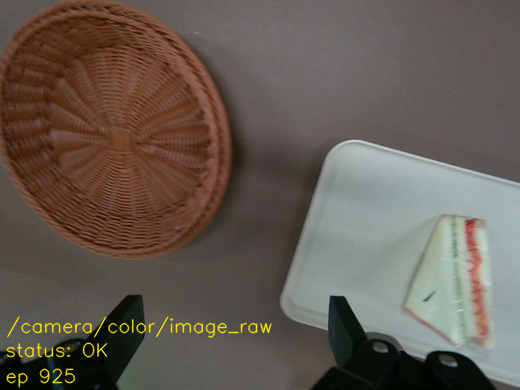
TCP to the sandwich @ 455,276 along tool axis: 21.2 cm.
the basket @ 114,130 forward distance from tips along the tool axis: 25.2 cm.
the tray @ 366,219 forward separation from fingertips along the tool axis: 23.4 cm.
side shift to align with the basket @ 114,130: Left by 17.3 cm.
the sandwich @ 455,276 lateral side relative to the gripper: Right.
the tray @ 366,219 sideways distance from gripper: Right by 14.5 cm.
